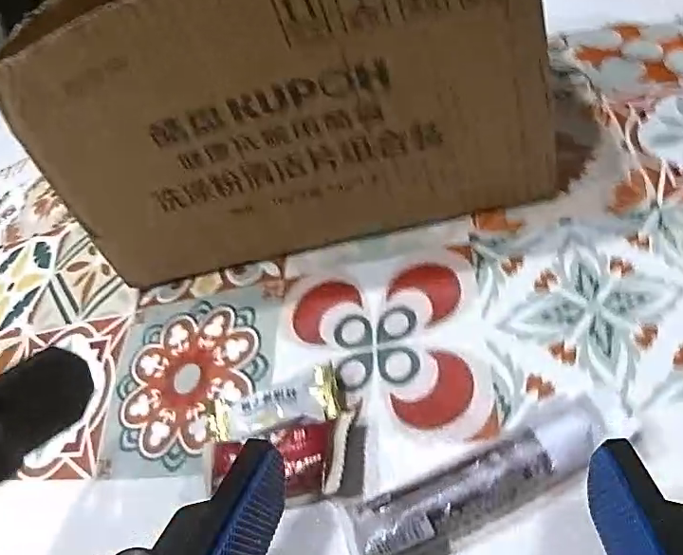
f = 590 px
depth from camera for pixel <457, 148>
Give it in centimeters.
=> 24.3 cm from the camera.
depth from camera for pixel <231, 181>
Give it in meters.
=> The depth is 0.259 m.
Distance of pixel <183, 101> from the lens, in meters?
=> I'd say 0.225 m.
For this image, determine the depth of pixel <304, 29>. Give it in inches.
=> Approximately 7.9 in.
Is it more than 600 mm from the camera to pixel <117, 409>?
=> No.
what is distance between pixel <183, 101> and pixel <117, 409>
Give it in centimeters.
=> That's roughly 15.0 cm.
